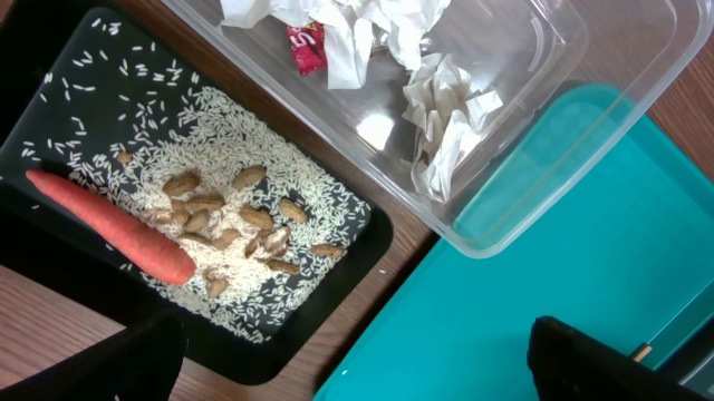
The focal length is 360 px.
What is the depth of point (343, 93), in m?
0.273
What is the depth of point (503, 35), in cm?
27.3
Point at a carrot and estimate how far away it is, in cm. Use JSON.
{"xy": [145, 245], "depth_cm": 26.8}
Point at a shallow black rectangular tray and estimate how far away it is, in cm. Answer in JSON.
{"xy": [52, 251], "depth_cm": 27.1}
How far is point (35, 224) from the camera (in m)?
0.272
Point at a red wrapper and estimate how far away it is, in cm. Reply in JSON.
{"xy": [306, 37], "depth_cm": 22.4}
